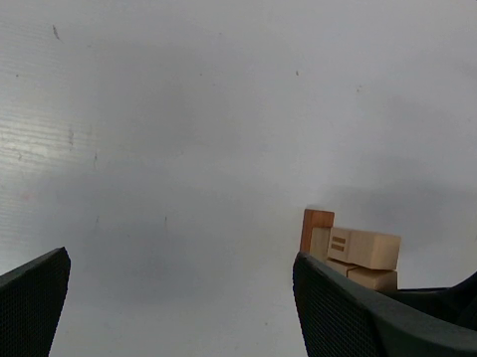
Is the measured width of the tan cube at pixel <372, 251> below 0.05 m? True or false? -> True.
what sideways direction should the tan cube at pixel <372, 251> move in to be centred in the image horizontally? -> Left.
